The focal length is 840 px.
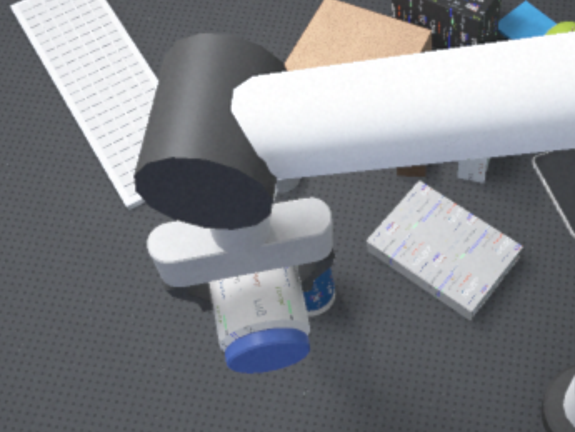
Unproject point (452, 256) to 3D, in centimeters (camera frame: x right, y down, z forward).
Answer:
(21.5, 5.2, 108.6)

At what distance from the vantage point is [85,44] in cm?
136.5

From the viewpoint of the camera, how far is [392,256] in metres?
1.098

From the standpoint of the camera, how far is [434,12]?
48.67 inches

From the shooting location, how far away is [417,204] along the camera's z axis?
113.2 cm

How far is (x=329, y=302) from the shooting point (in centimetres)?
109.5

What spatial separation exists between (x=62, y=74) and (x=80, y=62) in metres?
0.033

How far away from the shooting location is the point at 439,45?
128.9cm

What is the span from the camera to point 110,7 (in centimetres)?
142.0

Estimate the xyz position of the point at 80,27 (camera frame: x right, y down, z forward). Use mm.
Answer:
(-310, -287, 1382)

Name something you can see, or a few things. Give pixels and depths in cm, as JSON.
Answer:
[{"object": "box", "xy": [447, 2], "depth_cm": 121.6}, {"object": "keyboard", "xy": [94, 72], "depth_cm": 133.6}, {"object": "tile", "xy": [524, 24], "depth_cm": 129.5}]

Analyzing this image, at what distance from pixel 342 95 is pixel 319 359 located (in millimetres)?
632

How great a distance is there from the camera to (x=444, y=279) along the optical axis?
107.1 centimetres
